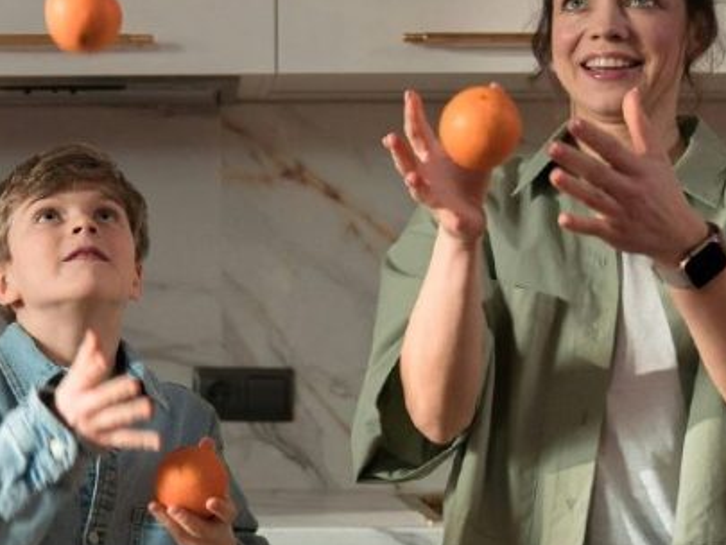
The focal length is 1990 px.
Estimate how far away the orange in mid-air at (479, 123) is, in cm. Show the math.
Endpoints: (487, 84), (487, 174)
Real span ≈ 7.9 cm
Span in pixels = 174 - 84 = 90 px
Distance from the camera = focal length * real span / span in pixels = 1990 * 7.9 / 90 = 174.7 cm
